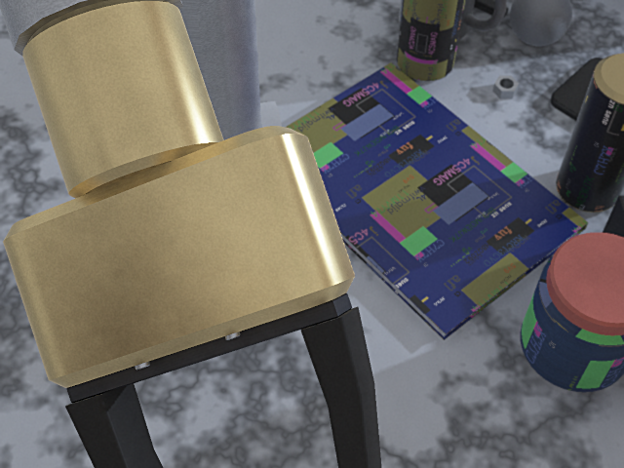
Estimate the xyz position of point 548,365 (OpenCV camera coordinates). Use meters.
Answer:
(0.166, 0.092, 0.644)

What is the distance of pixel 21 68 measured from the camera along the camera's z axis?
2.780 feet

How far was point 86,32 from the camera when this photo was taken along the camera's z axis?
29.4 cm

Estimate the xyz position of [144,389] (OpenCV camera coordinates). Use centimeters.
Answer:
(-12.1, 11.2, 66.1)

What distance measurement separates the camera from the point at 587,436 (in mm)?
641

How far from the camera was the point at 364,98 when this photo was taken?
81.3 centimetres

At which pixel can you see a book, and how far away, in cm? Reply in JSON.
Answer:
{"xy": [430, 199], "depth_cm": 74.8}

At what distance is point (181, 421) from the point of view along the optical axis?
647 mm

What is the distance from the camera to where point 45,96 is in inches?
11.96

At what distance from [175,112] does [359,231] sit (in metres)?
0.440

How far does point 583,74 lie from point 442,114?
14.2 cm

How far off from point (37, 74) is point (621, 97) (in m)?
0.463

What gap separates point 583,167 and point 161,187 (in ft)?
1.619

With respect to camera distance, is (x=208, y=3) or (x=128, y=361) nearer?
(x=128, y=361)

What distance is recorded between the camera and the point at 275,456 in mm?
632

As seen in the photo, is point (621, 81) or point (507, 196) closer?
point (621, 81)

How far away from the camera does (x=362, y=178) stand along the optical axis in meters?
0.760

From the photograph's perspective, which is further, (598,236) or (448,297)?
(448,297)
